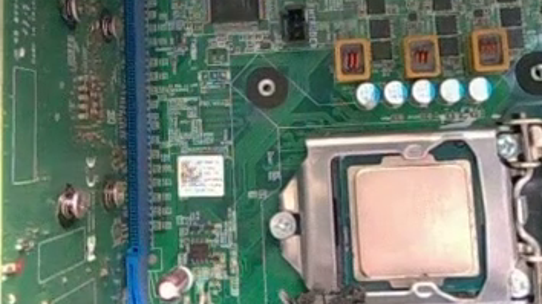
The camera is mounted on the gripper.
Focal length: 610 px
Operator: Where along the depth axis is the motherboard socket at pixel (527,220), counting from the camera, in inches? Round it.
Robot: 6 inches.
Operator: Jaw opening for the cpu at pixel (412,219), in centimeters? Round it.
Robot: 3 centimeters.
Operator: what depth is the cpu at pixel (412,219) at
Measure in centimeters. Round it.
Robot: 16 centimeters.
